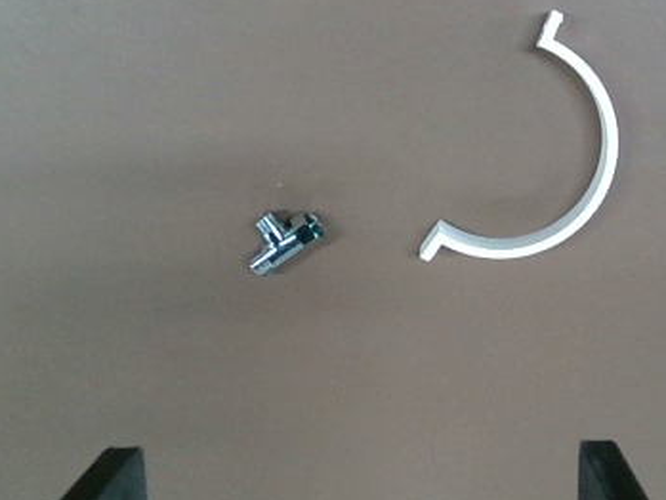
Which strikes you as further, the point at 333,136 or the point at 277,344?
the point at 277,344

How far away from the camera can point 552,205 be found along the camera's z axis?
20.57 inches

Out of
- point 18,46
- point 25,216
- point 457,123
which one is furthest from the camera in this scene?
point 25,216

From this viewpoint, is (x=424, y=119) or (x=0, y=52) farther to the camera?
(x=0, y=52)

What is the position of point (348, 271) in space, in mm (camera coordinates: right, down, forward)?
(13, 16, 563)

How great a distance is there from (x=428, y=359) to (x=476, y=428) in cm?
6.8

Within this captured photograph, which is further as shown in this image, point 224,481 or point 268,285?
point 224,481

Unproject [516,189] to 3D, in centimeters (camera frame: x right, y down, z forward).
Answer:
(13.3, -4.4, 52.4)

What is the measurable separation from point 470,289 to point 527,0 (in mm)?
213

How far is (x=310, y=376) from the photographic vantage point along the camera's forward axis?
592 mm

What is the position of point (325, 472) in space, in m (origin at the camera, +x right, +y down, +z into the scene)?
(-0.004, 0.177, 0.615)

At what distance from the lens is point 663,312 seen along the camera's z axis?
53.1cm

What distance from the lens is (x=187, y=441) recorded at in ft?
2.056

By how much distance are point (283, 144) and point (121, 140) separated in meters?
0.123

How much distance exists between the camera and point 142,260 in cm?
59.0

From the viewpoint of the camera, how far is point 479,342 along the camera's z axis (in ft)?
1.842

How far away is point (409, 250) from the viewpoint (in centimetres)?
55.0

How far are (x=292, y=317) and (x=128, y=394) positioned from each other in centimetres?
15.2

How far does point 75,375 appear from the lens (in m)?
0.627

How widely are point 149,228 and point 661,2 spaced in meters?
0.406

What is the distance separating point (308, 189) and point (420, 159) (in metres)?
0.086

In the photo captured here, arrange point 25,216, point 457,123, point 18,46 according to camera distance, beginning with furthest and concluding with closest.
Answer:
point 25,216 → point 18,46 → point 457,123

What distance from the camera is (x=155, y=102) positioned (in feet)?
1.811
